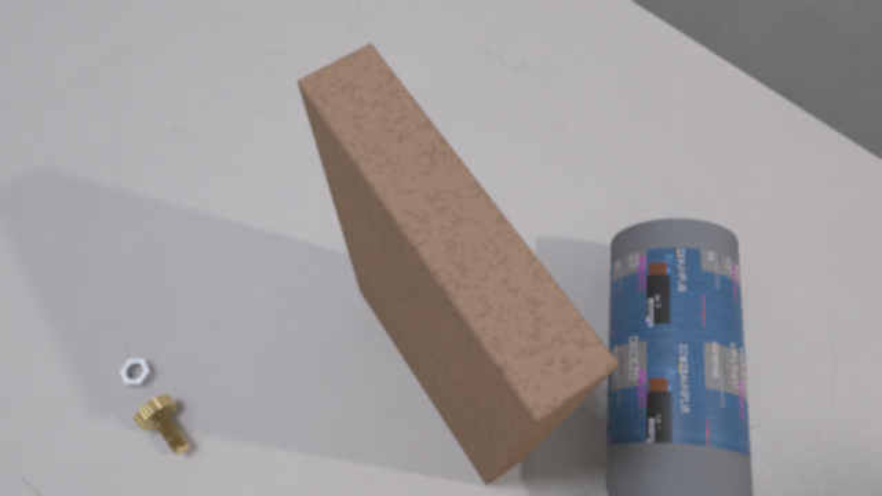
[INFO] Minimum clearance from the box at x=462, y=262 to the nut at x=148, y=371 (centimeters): 11.1
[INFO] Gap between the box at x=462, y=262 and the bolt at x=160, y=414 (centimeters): 10.5
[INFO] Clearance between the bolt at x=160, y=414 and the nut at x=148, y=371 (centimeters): 1.5
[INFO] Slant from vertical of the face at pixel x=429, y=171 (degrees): 90
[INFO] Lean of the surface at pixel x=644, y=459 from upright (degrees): 48
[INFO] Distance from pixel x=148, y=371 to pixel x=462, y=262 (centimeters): 23.3
